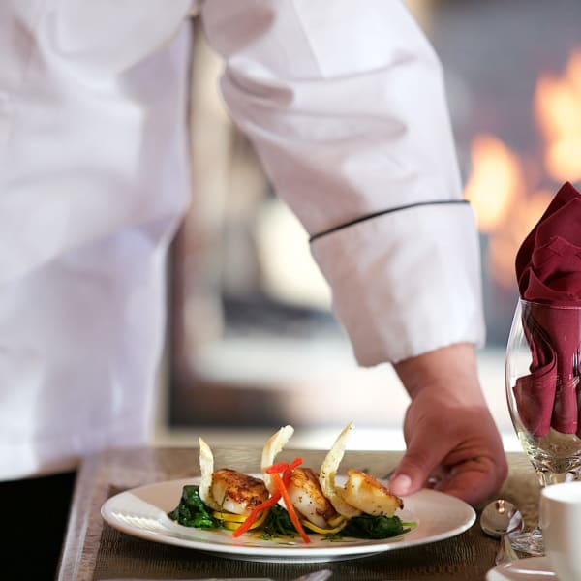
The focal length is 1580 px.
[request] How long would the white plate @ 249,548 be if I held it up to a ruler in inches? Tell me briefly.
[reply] Around 10.3 inches long.
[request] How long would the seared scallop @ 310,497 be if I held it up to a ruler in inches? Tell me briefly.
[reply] Around 1.9 inches long.
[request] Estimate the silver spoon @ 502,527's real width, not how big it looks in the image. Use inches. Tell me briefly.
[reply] Best guess: 1.2 inches.
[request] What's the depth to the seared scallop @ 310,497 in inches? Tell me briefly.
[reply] Depth: 44.7 inches.
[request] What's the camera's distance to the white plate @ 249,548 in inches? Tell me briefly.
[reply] Close to 42.0 inches.
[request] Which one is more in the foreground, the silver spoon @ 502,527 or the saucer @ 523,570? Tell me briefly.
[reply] It's the saucer.
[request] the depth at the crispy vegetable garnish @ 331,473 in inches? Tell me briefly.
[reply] Depth: 45.4 inches.
